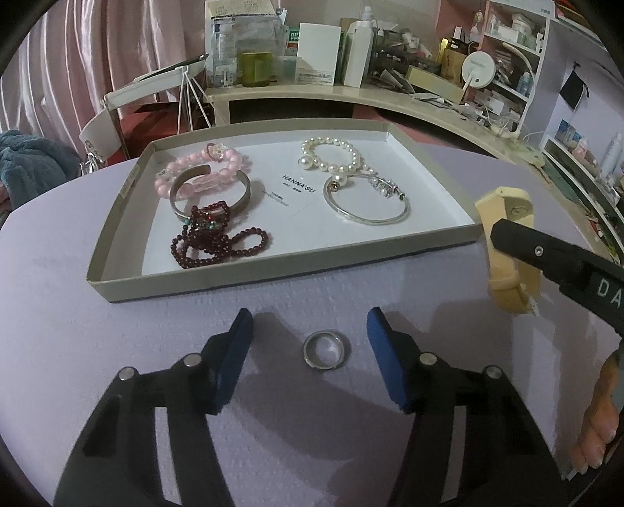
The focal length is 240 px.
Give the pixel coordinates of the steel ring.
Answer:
(326, 350)

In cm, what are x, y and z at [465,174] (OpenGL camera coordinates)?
(20.9, 10.9, -26.2)

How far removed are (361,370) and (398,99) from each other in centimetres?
69.6

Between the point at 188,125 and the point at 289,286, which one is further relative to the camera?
the point at 188,125

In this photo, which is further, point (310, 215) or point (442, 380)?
point (310, 215)

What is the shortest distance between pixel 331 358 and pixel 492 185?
12.84 inches

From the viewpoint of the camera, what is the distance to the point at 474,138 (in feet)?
1.484

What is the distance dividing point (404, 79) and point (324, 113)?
0.344m

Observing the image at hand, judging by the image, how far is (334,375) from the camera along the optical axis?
0.364ft

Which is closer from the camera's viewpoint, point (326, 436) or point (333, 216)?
point (326, 436)

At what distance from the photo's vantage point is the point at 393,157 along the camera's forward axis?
25.5 centimetres

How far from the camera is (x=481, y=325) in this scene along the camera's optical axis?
13.0 centimetres

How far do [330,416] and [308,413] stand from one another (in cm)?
1.1

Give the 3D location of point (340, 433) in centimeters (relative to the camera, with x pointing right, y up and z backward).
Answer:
(1.4, -8.6, -9.2)

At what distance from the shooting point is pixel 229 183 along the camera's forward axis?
7.81 inches

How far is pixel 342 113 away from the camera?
59.2 centimetres

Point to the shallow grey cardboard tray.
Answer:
(117,242)

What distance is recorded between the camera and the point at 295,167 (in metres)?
0.222

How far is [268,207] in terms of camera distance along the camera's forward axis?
182 mm
